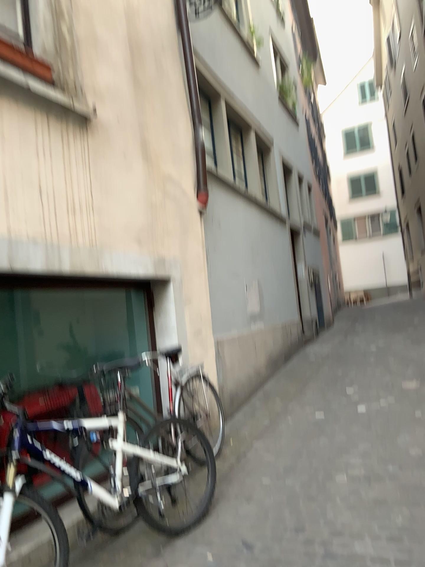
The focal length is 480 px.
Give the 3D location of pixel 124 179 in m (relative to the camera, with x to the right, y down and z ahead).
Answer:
(-0.66, -0.76, 3.54)

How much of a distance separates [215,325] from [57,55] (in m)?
2.75

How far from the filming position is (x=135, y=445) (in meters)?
3.28

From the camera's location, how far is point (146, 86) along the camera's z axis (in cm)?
402

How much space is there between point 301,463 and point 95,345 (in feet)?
6.32

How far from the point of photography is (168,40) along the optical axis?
4.62m

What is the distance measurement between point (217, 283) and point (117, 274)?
1753 mm

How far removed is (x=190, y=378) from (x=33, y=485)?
1.89m

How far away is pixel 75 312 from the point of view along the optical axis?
13.1 feet

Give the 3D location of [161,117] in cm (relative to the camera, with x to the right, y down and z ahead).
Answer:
(-46, -145, 421)

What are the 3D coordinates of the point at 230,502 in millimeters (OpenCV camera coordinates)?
(106, 1391, 2998)

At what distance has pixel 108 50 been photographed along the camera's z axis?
3557mm

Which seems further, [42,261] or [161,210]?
[161,210]

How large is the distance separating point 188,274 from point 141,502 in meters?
2.11

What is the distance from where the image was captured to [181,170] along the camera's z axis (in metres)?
4.48

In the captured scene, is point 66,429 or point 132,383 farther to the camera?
point 132,383

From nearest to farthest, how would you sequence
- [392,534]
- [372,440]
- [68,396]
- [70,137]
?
[392,534]
[68,396]
[70,137]
[372,440]

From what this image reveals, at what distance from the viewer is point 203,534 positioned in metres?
2.66

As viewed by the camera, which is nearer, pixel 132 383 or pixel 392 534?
pixel 392 534

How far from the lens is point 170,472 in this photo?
2668mm

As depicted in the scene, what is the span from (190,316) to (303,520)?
6.65ft

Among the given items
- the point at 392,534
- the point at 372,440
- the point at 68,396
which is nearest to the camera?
the point at 392,534

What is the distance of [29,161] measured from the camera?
108 inches
